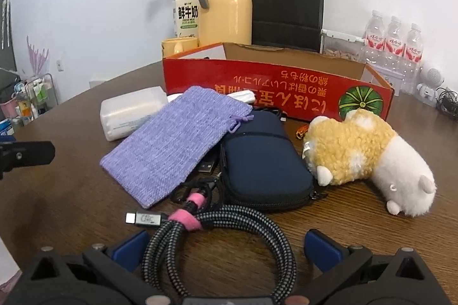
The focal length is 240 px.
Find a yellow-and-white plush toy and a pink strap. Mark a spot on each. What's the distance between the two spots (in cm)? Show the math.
Yellow-and-white plush toy: pixel (361, 147), depth ≈ 17.4 cm
Pink strap: pixel (181, 216), depth ≈ 14.4 cm
Difference in the image plane ≈ 14.9 cm
Depth difference = 17.4 - 14.4 = 3.0 cm
Distance = √(difference in the image plane² + depth difference²) = √(14.9² + 3.0²) = 15.2 cm
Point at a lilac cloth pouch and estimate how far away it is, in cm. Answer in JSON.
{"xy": [156, 158], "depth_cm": 21.6}
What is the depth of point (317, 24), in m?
0.50
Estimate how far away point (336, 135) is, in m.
0.18
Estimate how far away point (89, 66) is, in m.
1.10
